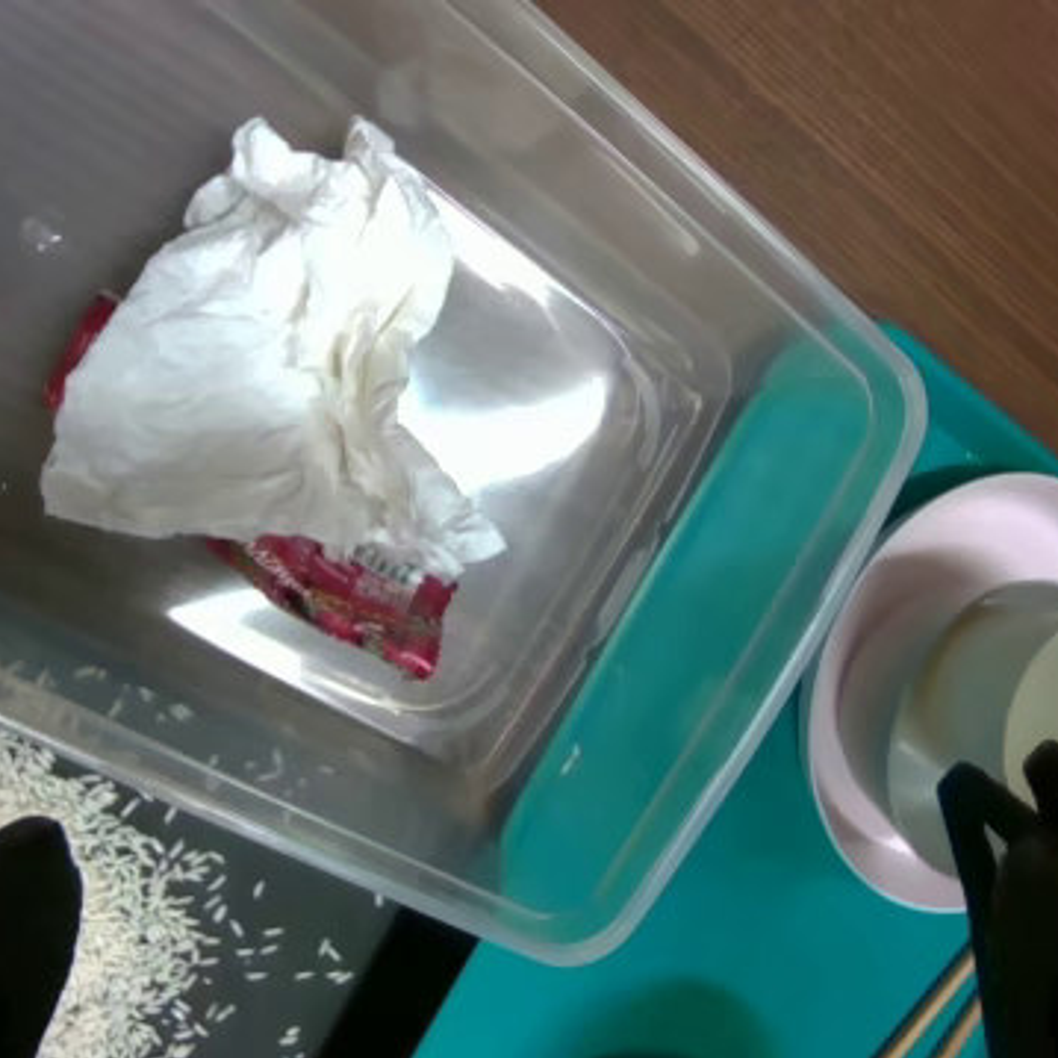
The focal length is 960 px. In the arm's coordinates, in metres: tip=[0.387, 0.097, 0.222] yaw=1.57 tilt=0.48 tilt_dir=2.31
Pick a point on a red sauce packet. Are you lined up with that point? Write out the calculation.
Red sauce packet: at (363, 599)
Going straight down, the gripper lands at: (297, 563)
Error right in the picture ≈ 0.018 m
Error up in the picture ≈ -0.012 m
Picture right, in the arm's axes = (cos(yaw), sin(yaw)) = (cos(1.57), sin(1.57)) = (0.001, 1.000)
Picture up, in the arm's axes = (-sin(yaw), cos(yaw)) = (-1.000, 0.001)
Move = error right × picture right + error up × picture up = 0.018 × (0.001, 1.000) + (-0.012) × (-1.000, 0.001) = (0.012, 0.018) m
New position = tip + move = (0.387, 0.097) + (0.012, 0.018) = (0.399, 0.115) m
Distance to move = √(0.012² + 0.018²) = 0.022 m
Lined up (within 0.02 m)? 0.022 ≥ 0.02, so no
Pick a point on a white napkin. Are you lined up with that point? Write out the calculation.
White napkin: at (231, 437)
Going straight down, the gripper lands at: (297, 563)
Error right in the picture ≈ -0.017 m
Error up in the picture ≈ 0.035 m
Picture right, in the arm's axes = (cos(yaw), sin(yaw)) = (cos(1.57), sin(1.57)) = (0.001, 1.000)
Picture up, in the arm's axes = (-sin(yaw), cos(yaw)) = (-1.000, 0.001)
Move = error right × picture right + error up × picture up = -0.017 × (0.001, 1.000) + 0.035 × (-1.000, 0.001) = (-0.035, -0.017) m
New position = tip + move = (0.387, 0.097) + (-0.035, -0.017) = (0.352, 0.080) m
Distance to move = √((-0.035)² + (-0.017)²) = 0.039 m
Lined up (within 0.02 m)? 0.039 ≥ 0.02, so no
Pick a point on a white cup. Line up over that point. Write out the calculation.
White cup: at (1044, 673)
Going straight down, the gripper lands at: (297, 563)
Error right in the picture ≈ 0.227 m
Error up in the picture ≈ -0.038 m
Picture right, in the arm's axes = (cos(yaw), sin(yaw)) = (cos(1.57), sin(1.57)) = (0.001, 1.000)
Picture up, in the arm's axes = (-sin(yaw), cos(yaw)) = (-1.000, 0.001)
Move = error right × picture right + error up × picture up = 0.227 × (0.001, 1.000) + (-0.038) × (-1.000, 0.001) = (0.038, 0.227) m
New position = tip + move = (0.387, 0.097) + (0.038, 0.227) = (0.425, 0.324) m
Distance to move = √(0.038² + 0.227²) = 0.230 m
Lined up before the move (within 0.02 m)? 0.230 ≥ 0.02, so no
